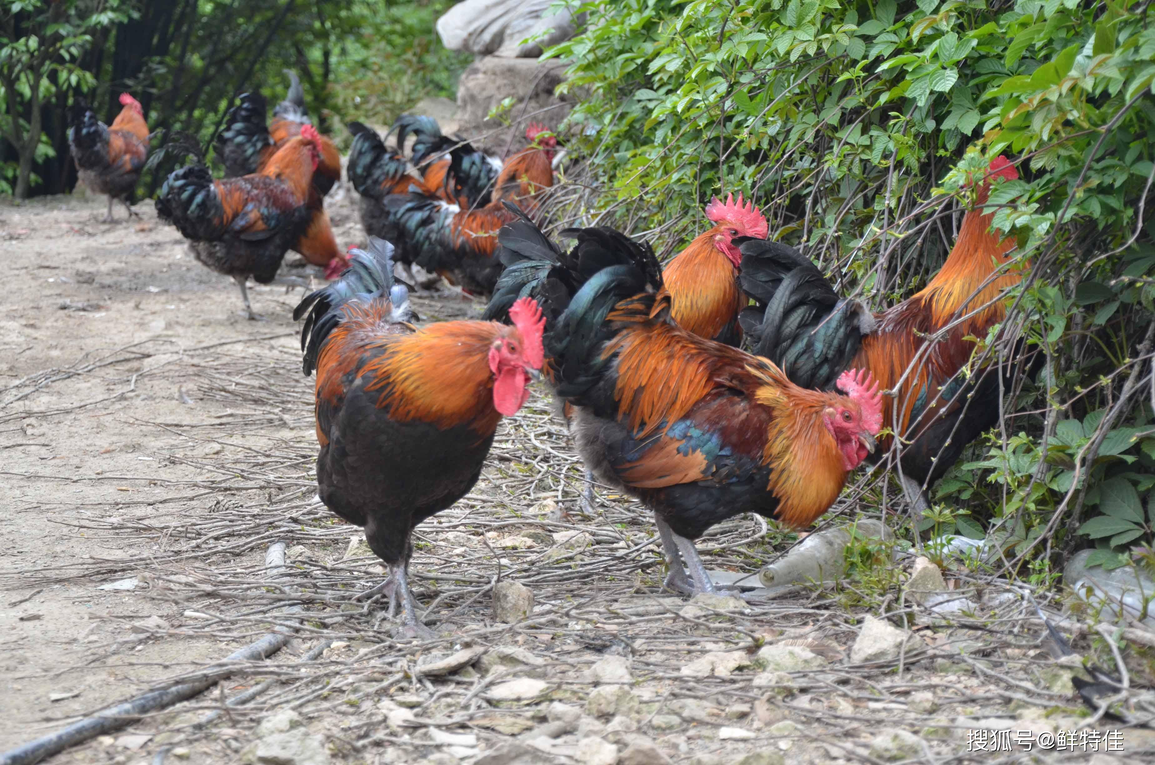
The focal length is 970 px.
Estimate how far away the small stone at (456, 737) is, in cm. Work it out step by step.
Endpoints: (429, 734), (478, 743)
Physical size: about 14.3 cm
Size in pixels = sqrt((478 - 429)^2 + (743 - 734)^2) = 50 px
Depth = focal length * physical size / size in pixels = 970 * 14.3 / 50 = 277.4 cm
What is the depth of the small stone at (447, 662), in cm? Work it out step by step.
Endpoints: (419, 675), (486, 649)
Physical size: about 23.6 cm
Size in pixels = sqrt((486 - 419)^2 + (675 - 649)^2) = 72 px
Depth = focal length * physical size / size in pixels = 970 * 23.6 / 72 = 317.9 cm
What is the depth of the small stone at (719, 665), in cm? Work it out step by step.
Endpoints: (681, 667), (749, 664)
Physical size: about 22.4 cm
Size in pixels = sqrt((749 - 681)^2 + (667 - 664)^2) = 68 px
Depth = focal length * physical size / size in pixels = 970 * 22.4 / 68 = 319.5 cm
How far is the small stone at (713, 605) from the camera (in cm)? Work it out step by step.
Endpoints: (680, 614), (748, 604)
Physical size: about 25.8 cm
Size in pixels = sqrt((748 - 680)^2 + (614 - 604)^2) = 69 px
Depth = focal length * physical size / size in pixels = 970 * 25.8 / 69 = 362.7 cm
